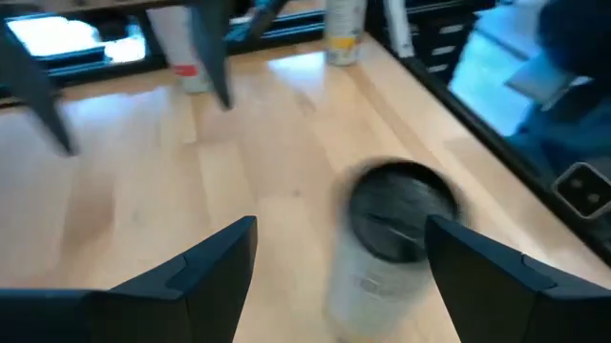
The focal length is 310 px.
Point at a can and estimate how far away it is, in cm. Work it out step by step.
Location: (345, 13)
Edges: (325, 32), (362, 32)
Apparent size = 362 - 325 = 37 px
True size ~ 5.5 cm
Distance = focal length * true size / apparent size = 310 * 5.5 / 37 = 46.1 cm
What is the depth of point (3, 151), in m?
0.374
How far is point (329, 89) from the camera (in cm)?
45.4
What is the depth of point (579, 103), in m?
0.614
